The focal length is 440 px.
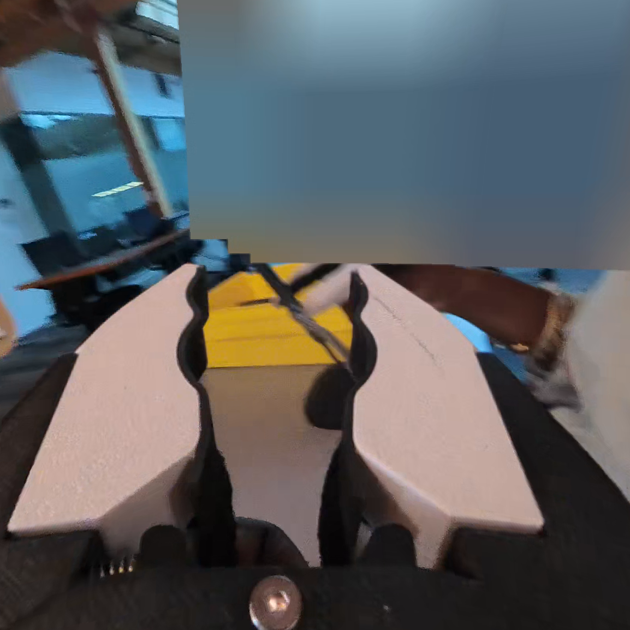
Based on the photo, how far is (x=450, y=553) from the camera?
6.5cm

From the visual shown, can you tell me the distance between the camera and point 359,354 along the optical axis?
0.347ft

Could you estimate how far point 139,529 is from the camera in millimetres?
63

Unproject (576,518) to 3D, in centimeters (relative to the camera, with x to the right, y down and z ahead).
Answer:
(3.6, 2.8, 6.6)

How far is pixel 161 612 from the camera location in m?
0.049

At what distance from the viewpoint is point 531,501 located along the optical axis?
68 millimetres

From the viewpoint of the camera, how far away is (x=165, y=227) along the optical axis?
3015 mm

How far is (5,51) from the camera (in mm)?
4501

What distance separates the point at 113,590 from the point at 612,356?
0.310m

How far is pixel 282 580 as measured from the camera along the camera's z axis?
0.053m

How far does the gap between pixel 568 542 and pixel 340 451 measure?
37.4cm

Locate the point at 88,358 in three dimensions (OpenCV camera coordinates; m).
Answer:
(-0.047, 0.009, 0.087)

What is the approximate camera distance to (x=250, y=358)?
661mm

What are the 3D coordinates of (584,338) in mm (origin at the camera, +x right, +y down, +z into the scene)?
(188, 15, 329)

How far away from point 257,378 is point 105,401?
55.7cm
